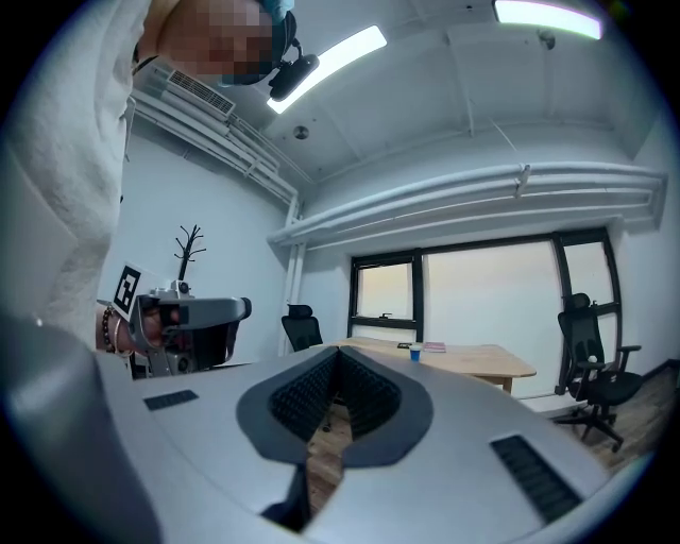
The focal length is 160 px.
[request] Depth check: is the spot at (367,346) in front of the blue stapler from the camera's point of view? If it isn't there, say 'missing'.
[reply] missing
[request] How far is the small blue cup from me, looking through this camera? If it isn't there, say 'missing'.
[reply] It's 2.9 ft away.
